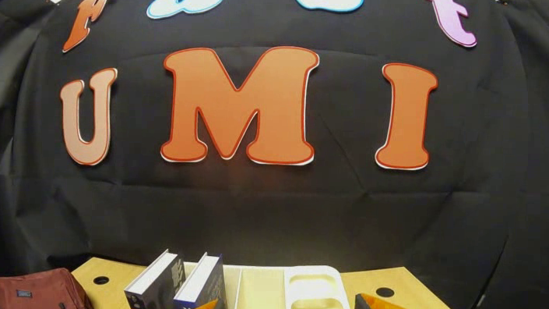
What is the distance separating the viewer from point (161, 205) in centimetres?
60.3

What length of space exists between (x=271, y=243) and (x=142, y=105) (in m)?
0.520

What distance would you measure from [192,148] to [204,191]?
121 millimetres

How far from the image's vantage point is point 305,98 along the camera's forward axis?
1.743 ft

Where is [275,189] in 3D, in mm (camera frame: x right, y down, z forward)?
(2, 90, 576)

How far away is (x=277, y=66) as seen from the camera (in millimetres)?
524

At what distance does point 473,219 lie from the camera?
579mm

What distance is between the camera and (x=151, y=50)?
54.1cm

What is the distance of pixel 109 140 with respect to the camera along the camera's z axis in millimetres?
574

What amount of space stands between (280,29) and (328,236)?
1.966ft

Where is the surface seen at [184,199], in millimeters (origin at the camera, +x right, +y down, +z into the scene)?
(-226, 122, 595)

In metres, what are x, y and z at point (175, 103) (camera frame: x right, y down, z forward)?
(-0.229, -0.142, 0.549)

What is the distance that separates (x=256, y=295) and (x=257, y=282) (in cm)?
3.6

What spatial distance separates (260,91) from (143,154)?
336 millimetres

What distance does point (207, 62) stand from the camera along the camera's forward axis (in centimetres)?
53.3

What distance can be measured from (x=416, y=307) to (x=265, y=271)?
0.426 metres

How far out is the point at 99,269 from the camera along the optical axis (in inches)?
23.66

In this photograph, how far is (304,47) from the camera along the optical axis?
20.72 inches
